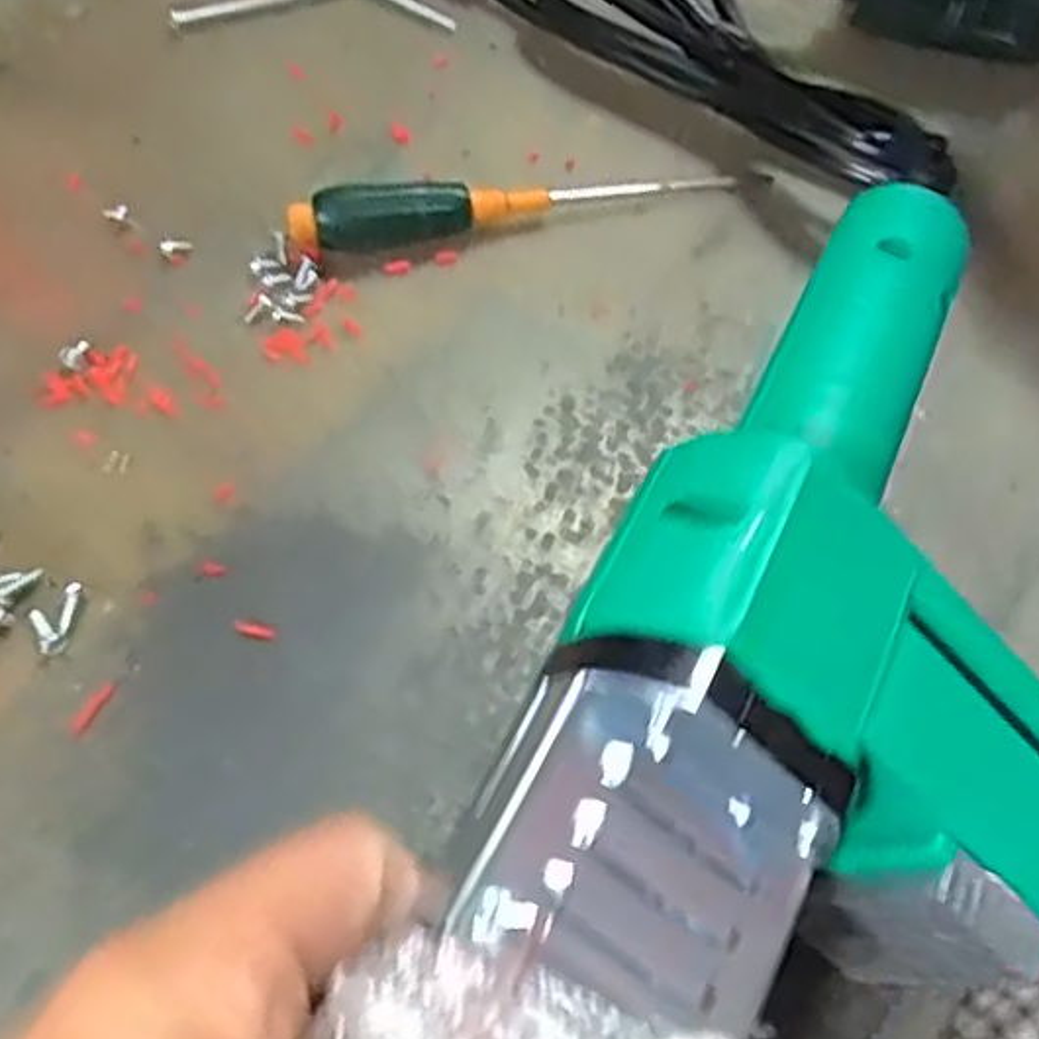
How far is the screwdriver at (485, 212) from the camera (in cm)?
34.9
